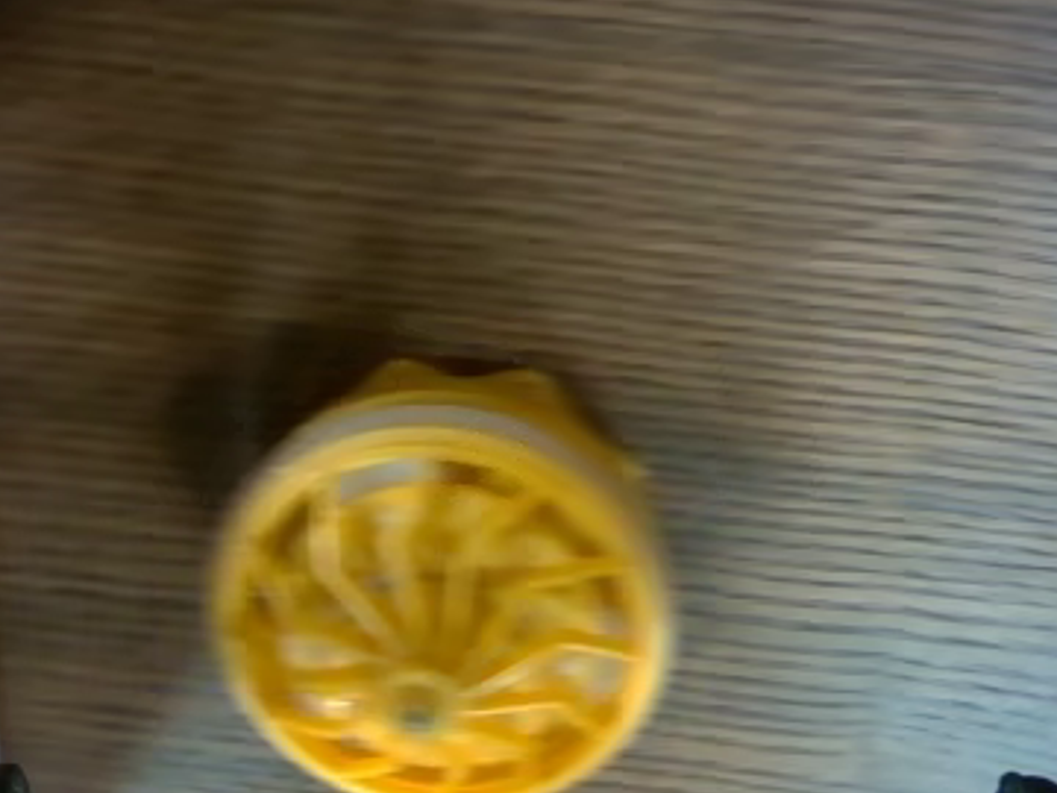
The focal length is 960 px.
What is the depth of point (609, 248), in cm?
11.2
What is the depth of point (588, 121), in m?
0.107
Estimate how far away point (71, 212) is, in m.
0.113
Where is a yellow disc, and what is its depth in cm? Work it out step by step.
Location: (441, 597)
Endpoints: (288, 439), (608, 759)
Span in the image = √((608 - 288)² + (759 - 439)²) = 453 px
Actual span ≈ 5.1 cm
Depth = focal length × actual span / span in the image = 960 × 5.1 / 453 = 10.8 cm
